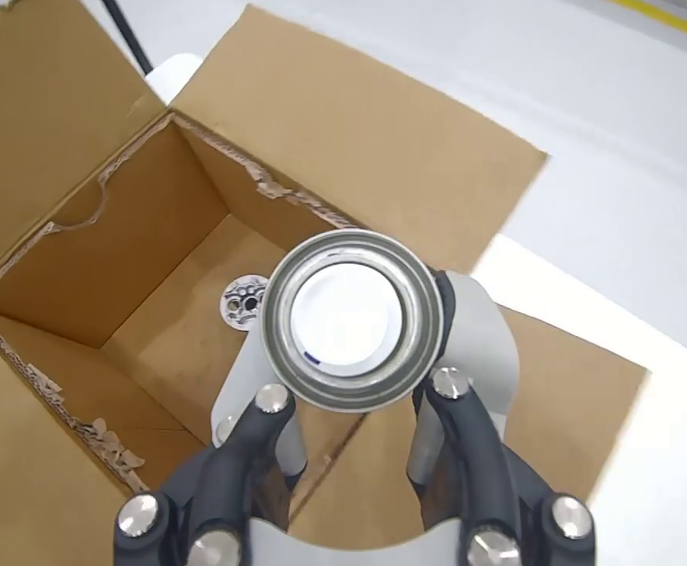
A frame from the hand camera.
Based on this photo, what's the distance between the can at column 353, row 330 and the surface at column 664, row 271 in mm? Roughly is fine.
1337 mm
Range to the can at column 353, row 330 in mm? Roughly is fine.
96 mm
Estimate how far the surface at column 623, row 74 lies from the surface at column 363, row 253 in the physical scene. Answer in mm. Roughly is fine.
1835 mm
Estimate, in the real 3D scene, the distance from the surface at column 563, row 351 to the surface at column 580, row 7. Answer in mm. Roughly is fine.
1997 mm
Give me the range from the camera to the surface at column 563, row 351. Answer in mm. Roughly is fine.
218 mm
